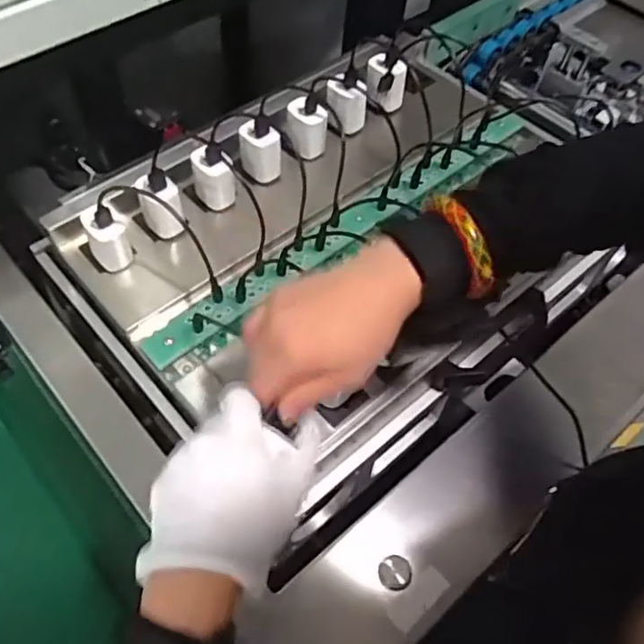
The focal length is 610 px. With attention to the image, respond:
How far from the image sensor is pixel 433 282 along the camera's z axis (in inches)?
15.37

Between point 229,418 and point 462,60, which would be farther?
point 462,60

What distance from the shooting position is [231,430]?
0.346 metres

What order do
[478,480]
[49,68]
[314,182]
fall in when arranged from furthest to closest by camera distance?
[314,182] > [49,68] > [478,480]

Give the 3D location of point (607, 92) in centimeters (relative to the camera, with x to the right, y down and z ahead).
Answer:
(42.2, -34.1, 93.8)

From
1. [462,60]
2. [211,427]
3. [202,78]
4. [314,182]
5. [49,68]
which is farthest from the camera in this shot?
[202,78]

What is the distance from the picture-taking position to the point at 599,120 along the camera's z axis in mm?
946

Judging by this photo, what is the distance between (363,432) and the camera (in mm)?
495

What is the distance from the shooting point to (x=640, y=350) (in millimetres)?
569

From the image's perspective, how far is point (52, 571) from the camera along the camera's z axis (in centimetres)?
83.2

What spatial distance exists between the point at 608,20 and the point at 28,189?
2.884 feet

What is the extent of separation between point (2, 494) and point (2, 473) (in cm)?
2.8

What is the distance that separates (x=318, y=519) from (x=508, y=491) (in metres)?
0.165

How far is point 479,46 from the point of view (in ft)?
3.009

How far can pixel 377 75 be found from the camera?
0.687 metres

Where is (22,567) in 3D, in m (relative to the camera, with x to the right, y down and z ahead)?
(-0.410, 0.336, 0.816)

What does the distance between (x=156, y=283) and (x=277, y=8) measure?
0.526 meters

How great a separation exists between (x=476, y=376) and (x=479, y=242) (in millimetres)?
181

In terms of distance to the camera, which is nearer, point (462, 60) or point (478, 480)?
point (478, 480)

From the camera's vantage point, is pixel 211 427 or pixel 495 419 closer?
pixel 211 427

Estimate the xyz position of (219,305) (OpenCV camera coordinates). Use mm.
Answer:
(-92, -15, 544)

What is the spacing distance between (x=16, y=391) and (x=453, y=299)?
0.477m

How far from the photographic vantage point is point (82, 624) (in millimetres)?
807
